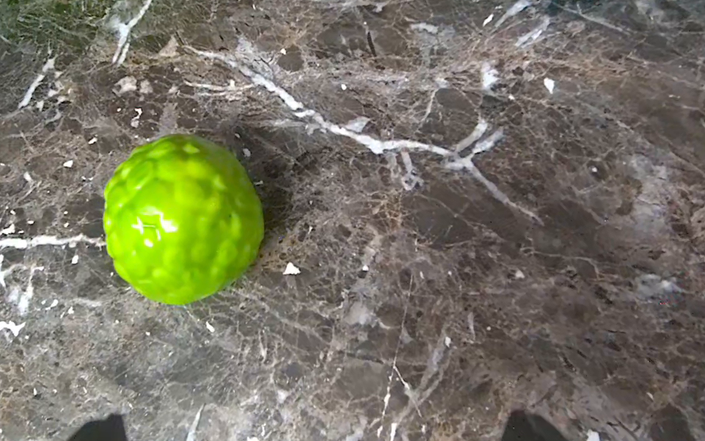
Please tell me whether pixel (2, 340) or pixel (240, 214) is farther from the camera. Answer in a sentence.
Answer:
Depth comparison of pixel (2, 340) and pixel (240, 214): the farther is pixel (2, 340).
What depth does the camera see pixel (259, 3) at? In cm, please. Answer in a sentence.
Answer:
Pixel (259, 3) has a depth from the camera of 30.6 cm.
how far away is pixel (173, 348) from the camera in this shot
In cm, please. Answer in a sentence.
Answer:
The estimated depth of pixel (173, 348) from the camera is 25.9 cm.
